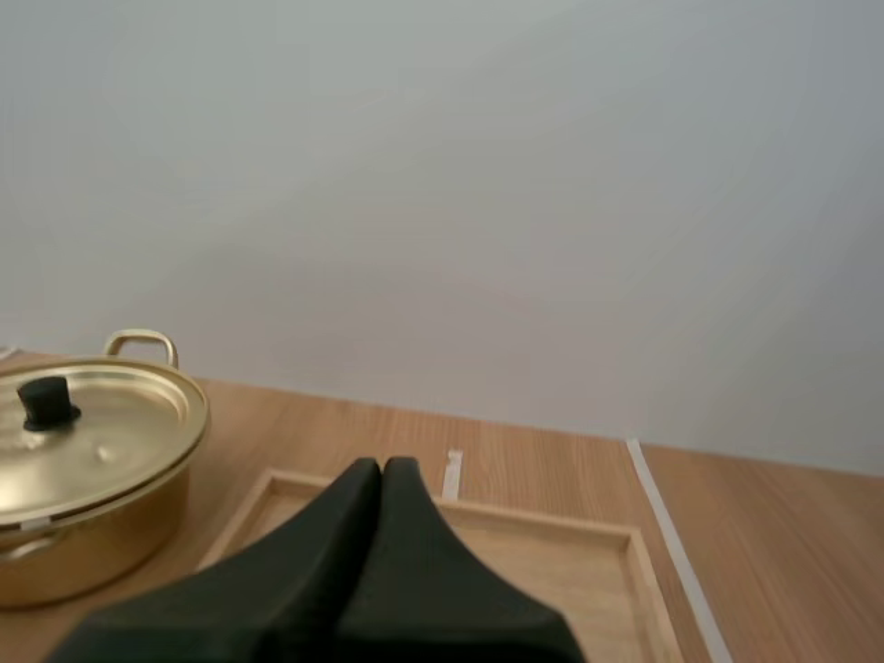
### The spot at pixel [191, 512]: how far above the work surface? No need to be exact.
0 cm.

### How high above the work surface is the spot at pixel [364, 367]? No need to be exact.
4 cm.

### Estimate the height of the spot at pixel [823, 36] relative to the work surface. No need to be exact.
34 cm.

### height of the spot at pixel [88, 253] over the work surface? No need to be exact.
11 cm.

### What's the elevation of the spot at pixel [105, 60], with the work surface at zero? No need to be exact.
27 cm.

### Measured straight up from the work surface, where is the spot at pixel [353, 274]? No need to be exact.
13 cm.

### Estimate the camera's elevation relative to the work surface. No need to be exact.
27 cm.

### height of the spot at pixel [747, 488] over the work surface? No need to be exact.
0 cm.

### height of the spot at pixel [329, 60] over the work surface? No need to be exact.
29 cm.

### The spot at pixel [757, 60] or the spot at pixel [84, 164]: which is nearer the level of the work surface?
The spot at pixel [84, 164].

